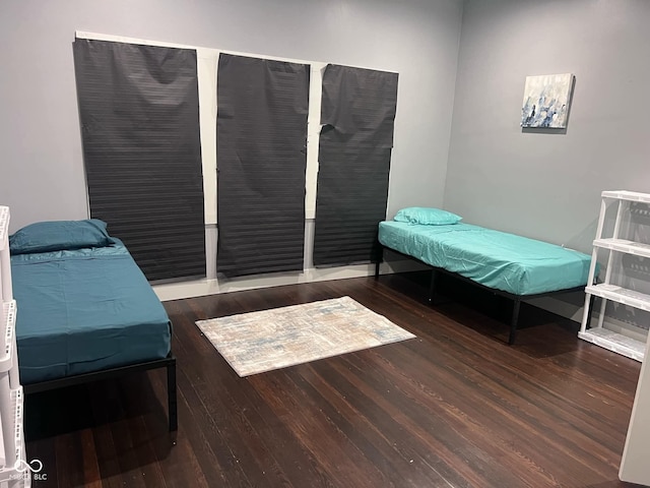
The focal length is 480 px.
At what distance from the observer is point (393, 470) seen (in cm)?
210

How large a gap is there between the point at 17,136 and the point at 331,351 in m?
2.57

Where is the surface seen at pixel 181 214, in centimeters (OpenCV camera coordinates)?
(-115, -24, 384)

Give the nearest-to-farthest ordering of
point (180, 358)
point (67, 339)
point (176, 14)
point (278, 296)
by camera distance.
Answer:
point (67, 339) → point (180, 358) → point (176, 14) → point (278, 296)

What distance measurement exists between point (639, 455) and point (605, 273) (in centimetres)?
194

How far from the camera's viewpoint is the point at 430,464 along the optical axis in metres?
2.15

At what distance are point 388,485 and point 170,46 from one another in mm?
3229

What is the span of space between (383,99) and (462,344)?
241cm

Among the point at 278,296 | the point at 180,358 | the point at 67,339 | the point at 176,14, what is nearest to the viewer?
the point at 67,339

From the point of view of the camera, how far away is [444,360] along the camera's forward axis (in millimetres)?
3143

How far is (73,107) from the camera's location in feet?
11.1

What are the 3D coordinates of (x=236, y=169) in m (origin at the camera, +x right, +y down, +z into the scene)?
(-0.74, -0.62, 3.98)

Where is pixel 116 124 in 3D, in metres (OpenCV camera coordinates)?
(-1.51, -0.87, 3.48)

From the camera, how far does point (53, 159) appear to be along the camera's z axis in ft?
11.1

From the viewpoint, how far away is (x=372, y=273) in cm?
495

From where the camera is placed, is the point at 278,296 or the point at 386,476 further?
the point at 278,296

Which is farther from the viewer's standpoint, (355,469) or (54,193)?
(54,193)

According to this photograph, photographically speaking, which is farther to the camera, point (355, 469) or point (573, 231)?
point (573, 231)

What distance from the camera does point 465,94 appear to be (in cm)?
482

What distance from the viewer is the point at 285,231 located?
14.2ft

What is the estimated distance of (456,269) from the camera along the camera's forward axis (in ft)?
12.5

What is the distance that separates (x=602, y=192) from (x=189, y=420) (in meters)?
3.11

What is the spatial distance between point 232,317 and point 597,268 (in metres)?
2.79
